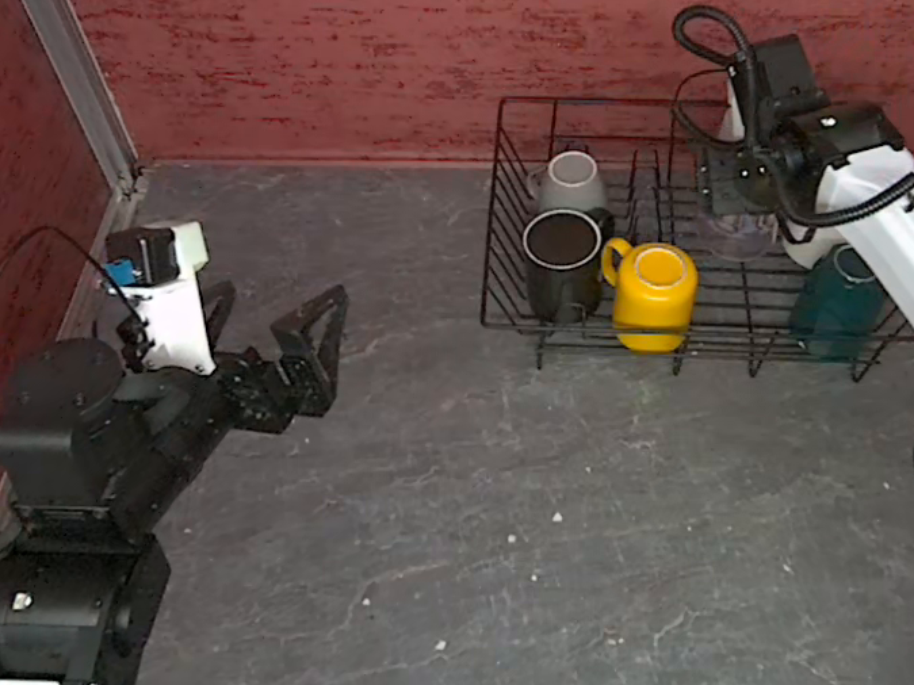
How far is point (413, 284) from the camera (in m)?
1.123
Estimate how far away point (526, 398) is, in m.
1.030
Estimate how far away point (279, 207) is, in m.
1.200
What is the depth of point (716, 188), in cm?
89.7
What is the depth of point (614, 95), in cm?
117.8
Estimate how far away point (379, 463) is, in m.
0.982
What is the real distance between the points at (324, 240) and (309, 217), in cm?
4.5
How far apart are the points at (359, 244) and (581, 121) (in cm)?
31.3
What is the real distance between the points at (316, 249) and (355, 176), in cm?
13.0
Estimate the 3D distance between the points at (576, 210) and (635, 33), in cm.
23.0
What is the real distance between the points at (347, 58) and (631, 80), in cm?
33.6
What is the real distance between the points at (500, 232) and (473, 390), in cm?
17.1
